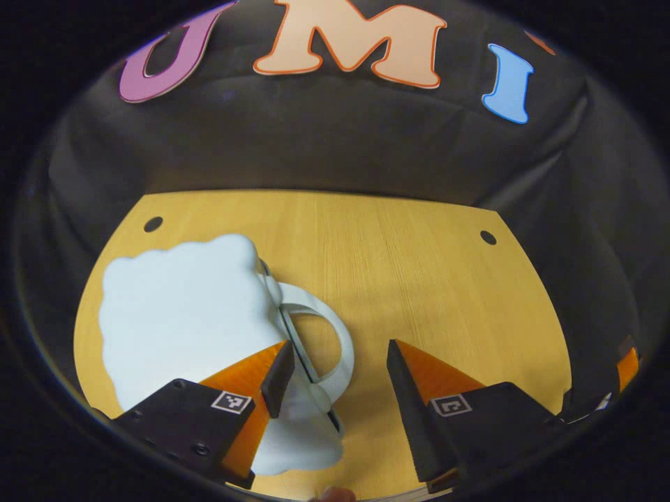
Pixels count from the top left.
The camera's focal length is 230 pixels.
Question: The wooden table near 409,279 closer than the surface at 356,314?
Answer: no

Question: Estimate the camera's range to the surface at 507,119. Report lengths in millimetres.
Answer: 302

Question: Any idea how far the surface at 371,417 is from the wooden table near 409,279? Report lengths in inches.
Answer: 10.6

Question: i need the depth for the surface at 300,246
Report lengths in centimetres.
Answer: 40.4

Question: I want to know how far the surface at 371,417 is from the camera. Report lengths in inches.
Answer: 8.3

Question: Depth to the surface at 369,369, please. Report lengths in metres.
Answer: 0.261

